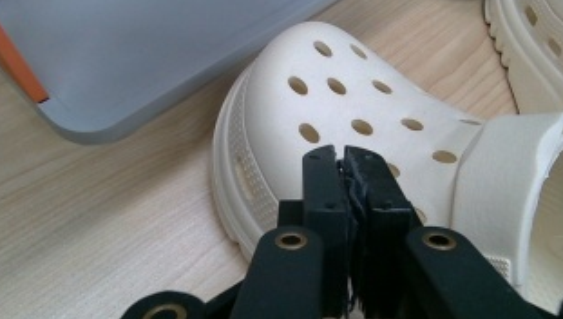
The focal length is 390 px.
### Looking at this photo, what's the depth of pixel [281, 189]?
15.5 cm

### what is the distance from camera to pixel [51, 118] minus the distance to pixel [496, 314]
14.0 cm

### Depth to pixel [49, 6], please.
23.0 cm

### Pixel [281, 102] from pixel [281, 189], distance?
3.5 cm

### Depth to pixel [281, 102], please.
16.1 cm

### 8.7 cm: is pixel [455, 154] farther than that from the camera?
Yep

